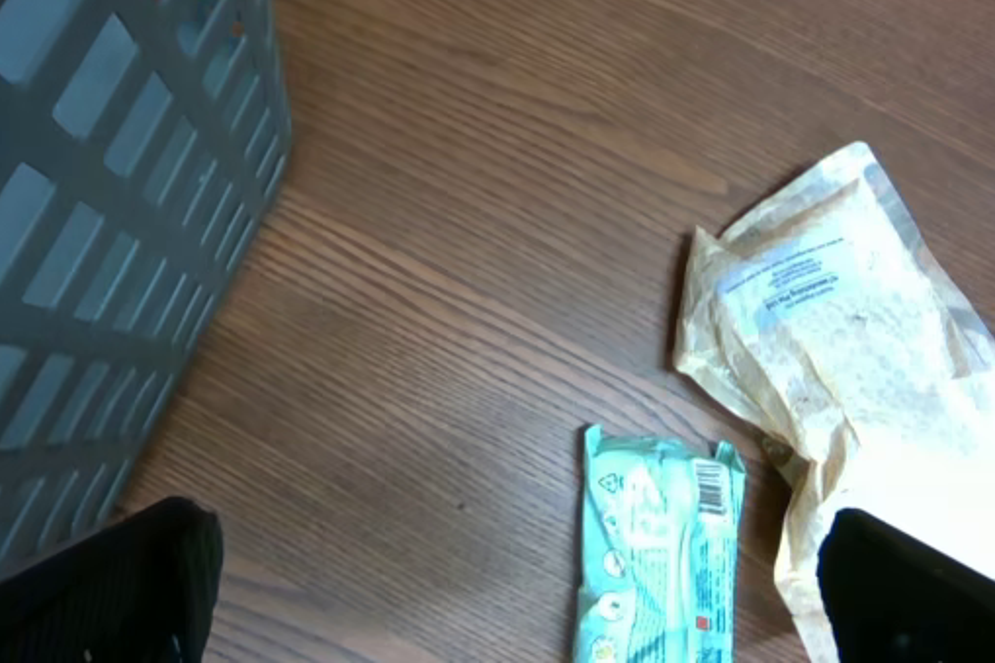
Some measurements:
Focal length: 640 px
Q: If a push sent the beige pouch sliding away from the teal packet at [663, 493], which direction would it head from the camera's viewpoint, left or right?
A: Right.
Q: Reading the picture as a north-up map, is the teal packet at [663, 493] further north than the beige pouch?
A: No.
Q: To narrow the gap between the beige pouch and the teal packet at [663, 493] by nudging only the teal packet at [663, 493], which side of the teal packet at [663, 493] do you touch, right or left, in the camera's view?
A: Left.
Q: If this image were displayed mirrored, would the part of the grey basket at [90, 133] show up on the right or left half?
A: Right.
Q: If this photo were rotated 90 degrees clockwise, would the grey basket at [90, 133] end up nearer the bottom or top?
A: Top.
